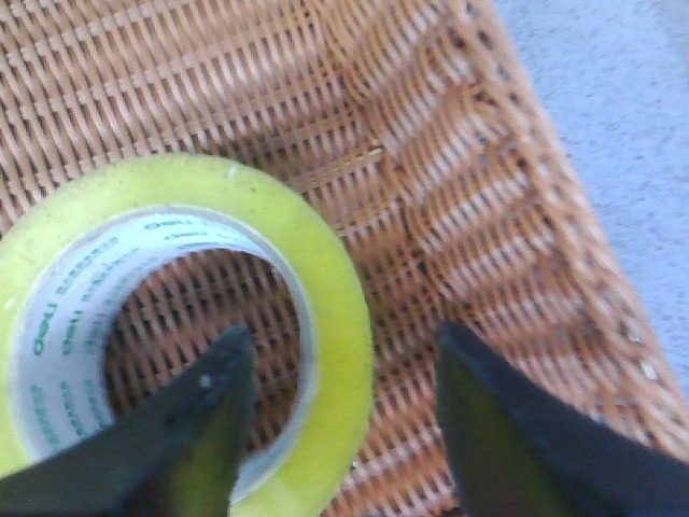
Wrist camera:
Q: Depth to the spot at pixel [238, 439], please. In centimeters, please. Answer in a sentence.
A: Along the camera's viewing axis, the spot at pixel [238, 439] is 10.3 cm out.
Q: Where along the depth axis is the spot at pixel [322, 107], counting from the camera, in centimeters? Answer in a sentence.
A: The camera is separated from the spot at pixel [322, 107] by 21.7 cm.
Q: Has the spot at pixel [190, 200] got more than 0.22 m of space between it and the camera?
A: No
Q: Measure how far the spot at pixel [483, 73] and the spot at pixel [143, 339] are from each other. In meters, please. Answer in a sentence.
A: The 3D distance between the spot at pixel [483, 73] and the spot at pixel [143, 339] comes to 0.150 m.
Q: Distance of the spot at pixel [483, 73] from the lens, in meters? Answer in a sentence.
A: The spot at pixel [483, 73] lies at roughly 0.170 m from the camera.
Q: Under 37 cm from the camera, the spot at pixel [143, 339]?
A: Yes
